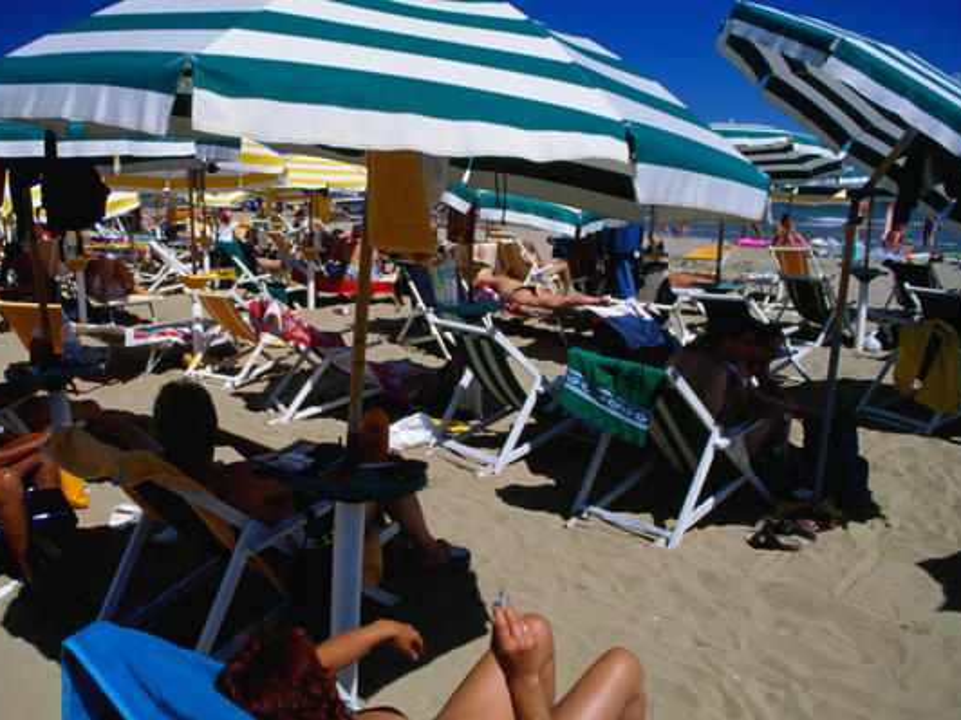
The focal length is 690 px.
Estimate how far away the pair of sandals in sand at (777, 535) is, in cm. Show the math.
Edges: (749, 532), (816, 539)
Physical size ~ 36.2 cm
Apparent size = sqrt((816 - 749)**2 + (539 - 532)**2) = 67 px
Distance from the camera = focal length * physical size / apparent size = 690 * 36.2 / 67 = 372.8 cm
